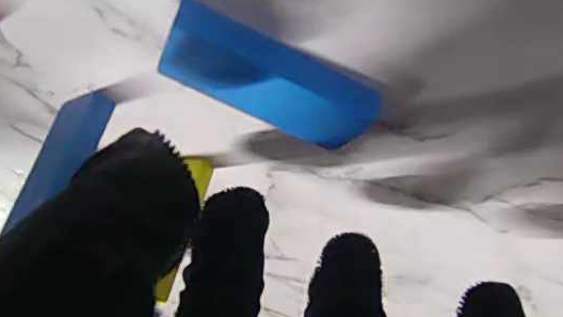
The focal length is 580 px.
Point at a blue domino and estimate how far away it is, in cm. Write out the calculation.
Pixel: (222, 59)
Edges: (171, 32), (364, 129)
Size in the image = sqrt((364 - 171)^2 + (129 - 32)^2) = 216 px
True size ≈ 4.3 cm
Depth = focal length * true size / size in the image = 580 * 4.3 / 216 = 11.5 cm
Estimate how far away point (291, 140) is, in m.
0.149
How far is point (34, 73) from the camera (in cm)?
15.3
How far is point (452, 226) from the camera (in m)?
0.173
